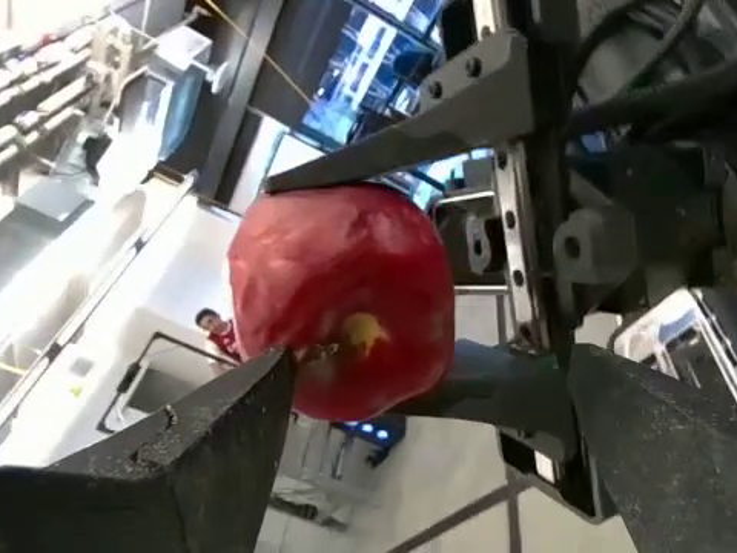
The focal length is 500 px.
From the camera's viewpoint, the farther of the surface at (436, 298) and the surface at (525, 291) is the surface at (525, 291).
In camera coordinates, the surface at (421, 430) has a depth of 306.3 cm.
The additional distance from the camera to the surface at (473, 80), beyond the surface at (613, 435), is 4.8 cm.
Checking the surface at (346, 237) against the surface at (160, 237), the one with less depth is the surface at (346, 237).
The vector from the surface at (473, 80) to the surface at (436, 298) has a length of 6.1 cm.
